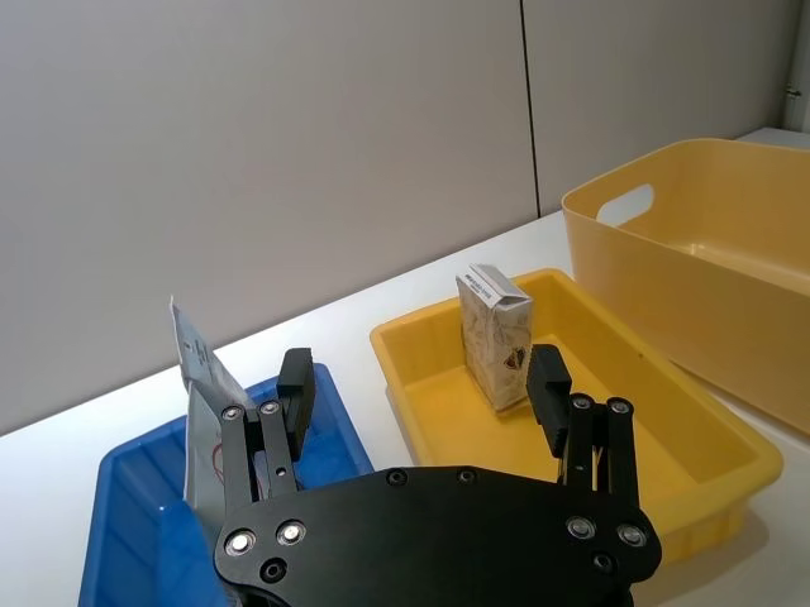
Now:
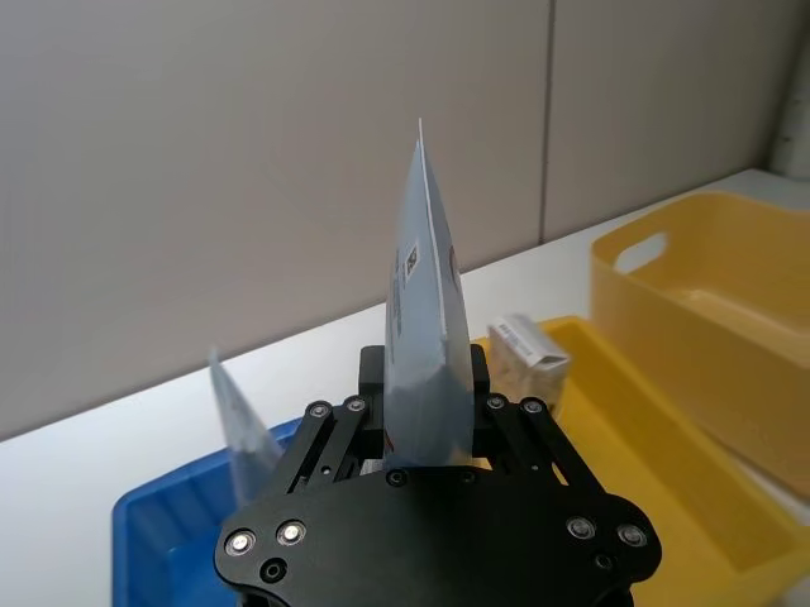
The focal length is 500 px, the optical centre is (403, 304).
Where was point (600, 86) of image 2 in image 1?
[580, 53]
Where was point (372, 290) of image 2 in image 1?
[366, 270]
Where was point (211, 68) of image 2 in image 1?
[184, 59]
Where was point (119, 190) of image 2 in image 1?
[109, 179]
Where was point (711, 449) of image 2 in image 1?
[680, 377]
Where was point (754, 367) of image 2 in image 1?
[723, 291]
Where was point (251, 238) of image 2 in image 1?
[238, 221]
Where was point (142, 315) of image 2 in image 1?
[142, 299]
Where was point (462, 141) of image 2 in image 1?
[440, 116]
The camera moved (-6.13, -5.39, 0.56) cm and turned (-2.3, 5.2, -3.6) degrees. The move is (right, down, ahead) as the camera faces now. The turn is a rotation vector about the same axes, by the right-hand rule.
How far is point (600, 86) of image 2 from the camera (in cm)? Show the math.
Match in image 1: (580, 53)
Lens distortion: small
With the camera's turn undone = (580, 53) rotated by (2.3, -5.2, 3.6) degrees = (549, 45)
Disparity in x = 549 − 600 = -51 px
Pixels from centre = 549 − 403 = 146 px
Depth = (focal length × move right − pixels from centre × move ahead) / disparity = (500 × (-6.13) − 146 × 0.56) / (-51) = (-3065 − 81.76) / (-51) = -3146.76 / (-51) = 61.7 cm
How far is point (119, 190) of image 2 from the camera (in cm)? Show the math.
Match in image 1: (109, 179)
Lens distortion: small
With the camera's turn undone = (109, 179) rotated by (2.3, -5.2, 3.6) degrees = (50, 128)
Disparity in x = 50 − 119 = -69 px
Pixels from centre = 50 − 403 = -353 px
Depth = (focal length × move right − pixels from centre × move ahead) / disparity = (500 × (-6.13) − (-353) × 0.56) / (-69) = (-3065 − (-197.68)) / (-69) = -2867.32 / (-69) = 41.6 cm
